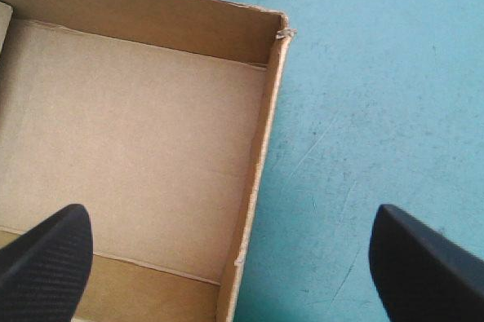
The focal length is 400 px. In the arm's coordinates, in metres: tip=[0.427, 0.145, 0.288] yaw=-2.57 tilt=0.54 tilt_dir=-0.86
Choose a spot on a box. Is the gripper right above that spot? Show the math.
Box: at (132, 109)
Going straight down, the gripper lands at: (245, 212)
Error right in the image ≈ -0.094 m
Error up in the image ≈ 0.081 m
Image right, in the arm's axes = (cos(yaw), sin(yaw)) = (cos(-2.57), sin(-2.57)) = (-0.841, -0.541)
Image up, in the arm's axes = (-sin(yaw), cos(yaw)) = (0.541, -0.841)
Move = error right · image right + error up · image up = -0.094 · (-0.841, -0.541) + 0.081 · (0.541, -0.841) = (0.123, -0.017) m
New position = tip + move = (0.427, 0.145) + (0.123, -0.017) = (0.550, 0.128) m
Length of the move = √(0.123² + (-0.017)²) = 0.124 m
Lined up (within 0.02 m)? 0.124 ≥ 0.02, so no
